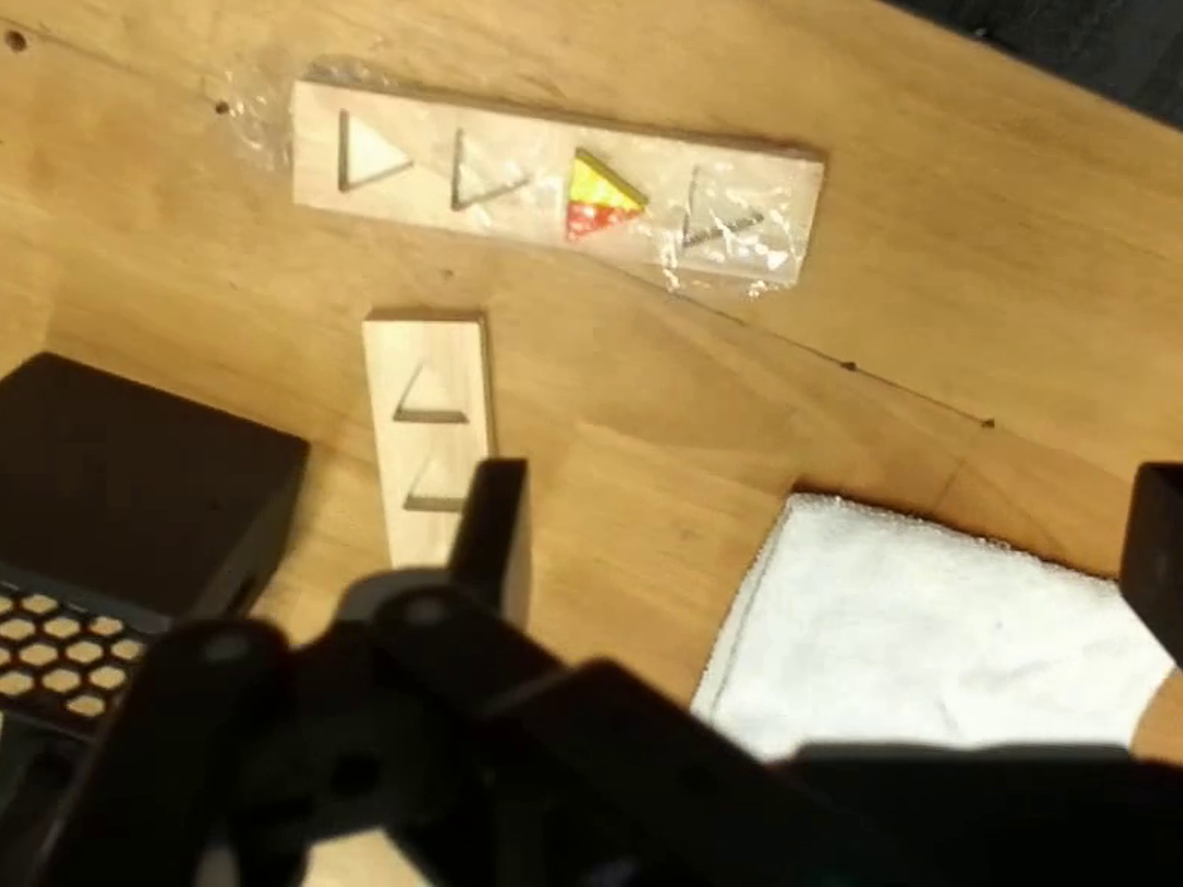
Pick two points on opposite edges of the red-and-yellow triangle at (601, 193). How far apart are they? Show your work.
Real size: about 3.0 cm
Edges: (566, 193), (640, 193)
Size in pixels = 640 - 566 = 74 px
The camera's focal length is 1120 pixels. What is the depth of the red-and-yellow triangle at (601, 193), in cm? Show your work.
Distance from the camera = focal length * real size / size in pixels = 1120 * 3.0 / 74 = 45.4 cm
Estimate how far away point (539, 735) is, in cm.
8.9
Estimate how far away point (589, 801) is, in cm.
8.4
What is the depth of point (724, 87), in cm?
44.5
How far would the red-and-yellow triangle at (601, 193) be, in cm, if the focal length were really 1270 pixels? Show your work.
Distance from the camera = focal length * real size / size in pixels = 1270 * 3.0 / 74 = 51.5 cm
